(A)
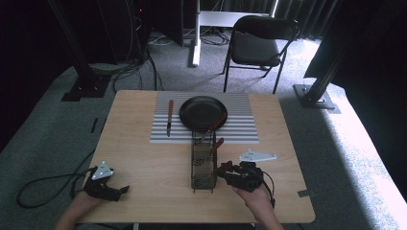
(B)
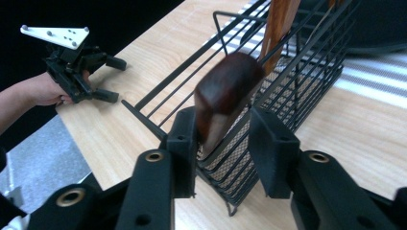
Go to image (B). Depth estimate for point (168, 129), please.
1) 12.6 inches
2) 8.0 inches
1
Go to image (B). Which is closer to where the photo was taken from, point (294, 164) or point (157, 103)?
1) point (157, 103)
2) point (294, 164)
2
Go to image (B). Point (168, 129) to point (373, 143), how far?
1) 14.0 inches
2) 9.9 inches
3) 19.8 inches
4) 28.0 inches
2
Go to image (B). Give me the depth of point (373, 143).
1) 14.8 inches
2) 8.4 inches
2
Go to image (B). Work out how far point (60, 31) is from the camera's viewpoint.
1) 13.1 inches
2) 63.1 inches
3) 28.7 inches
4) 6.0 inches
1
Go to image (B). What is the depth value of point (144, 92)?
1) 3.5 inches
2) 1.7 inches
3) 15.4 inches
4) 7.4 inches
3
